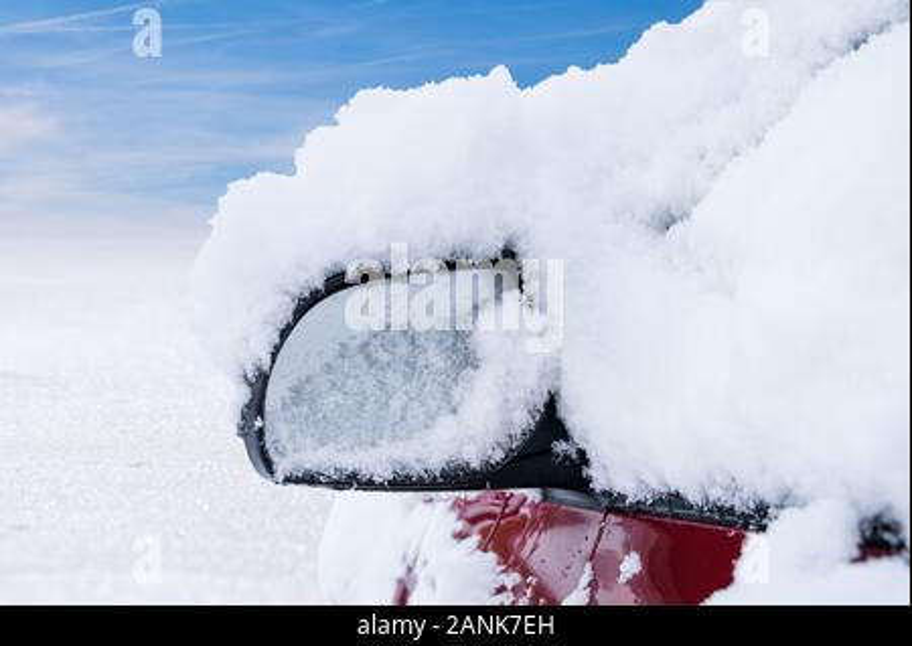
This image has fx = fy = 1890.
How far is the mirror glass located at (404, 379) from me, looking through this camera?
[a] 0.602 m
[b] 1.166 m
[b] 1.166 m
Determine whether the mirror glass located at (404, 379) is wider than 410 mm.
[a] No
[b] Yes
[a] No
